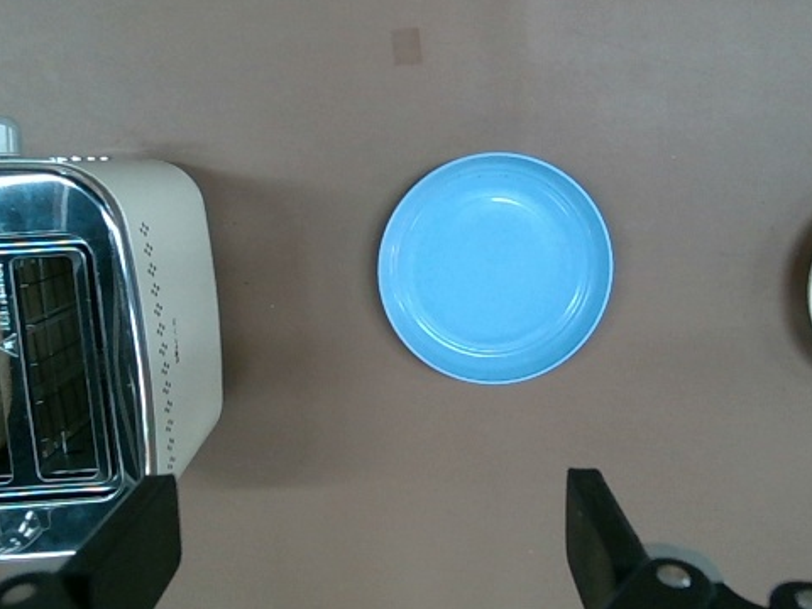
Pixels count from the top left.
> After a quarter turn to the right, which edge would the toaster be closer to, the top or bottom?
Top
> With the gripper at the image centre, which of its sides is more likely to bump the toaster, left or right?
Left
